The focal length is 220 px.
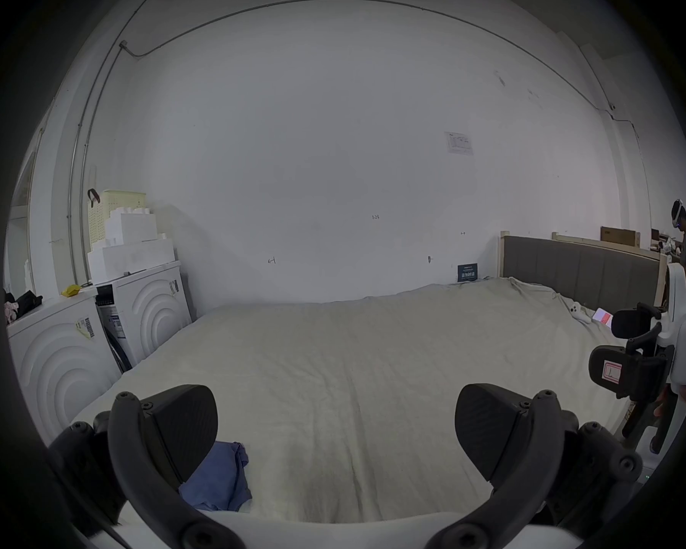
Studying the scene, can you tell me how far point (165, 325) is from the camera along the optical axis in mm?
888

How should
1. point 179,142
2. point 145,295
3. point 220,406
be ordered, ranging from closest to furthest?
point 220,406, point 145,295, point 179,142

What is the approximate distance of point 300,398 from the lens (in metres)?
0.48

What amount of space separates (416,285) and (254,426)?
1216 millimetres

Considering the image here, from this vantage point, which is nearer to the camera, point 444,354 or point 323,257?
point 444,354

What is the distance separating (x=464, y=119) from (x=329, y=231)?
1316 mm

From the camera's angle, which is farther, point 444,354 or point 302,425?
point 444,354

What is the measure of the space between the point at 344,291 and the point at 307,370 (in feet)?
2.50

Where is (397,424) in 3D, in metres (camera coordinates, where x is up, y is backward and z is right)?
(-0.315, -0.376, 0.117)

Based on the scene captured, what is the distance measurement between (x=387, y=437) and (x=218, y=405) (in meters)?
0.42

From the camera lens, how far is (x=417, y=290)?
1260 mm

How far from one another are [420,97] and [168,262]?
1.99m

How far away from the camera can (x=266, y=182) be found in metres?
1.17

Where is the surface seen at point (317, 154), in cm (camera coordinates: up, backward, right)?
(71.8, -116.6, -14.8)

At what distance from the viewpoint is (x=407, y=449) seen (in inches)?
12.23

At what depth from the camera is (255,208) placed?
47.16 inches

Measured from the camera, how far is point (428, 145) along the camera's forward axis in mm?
1192

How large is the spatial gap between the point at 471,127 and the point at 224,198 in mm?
1796

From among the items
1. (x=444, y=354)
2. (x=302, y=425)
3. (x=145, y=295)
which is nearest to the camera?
(x=302, y=425)

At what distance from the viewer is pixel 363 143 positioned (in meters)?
1.17

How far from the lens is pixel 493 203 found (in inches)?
50.91

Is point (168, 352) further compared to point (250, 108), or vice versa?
point (250, 108)

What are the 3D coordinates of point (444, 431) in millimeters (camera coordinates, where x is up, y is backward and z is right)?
(-318, -334, 211)
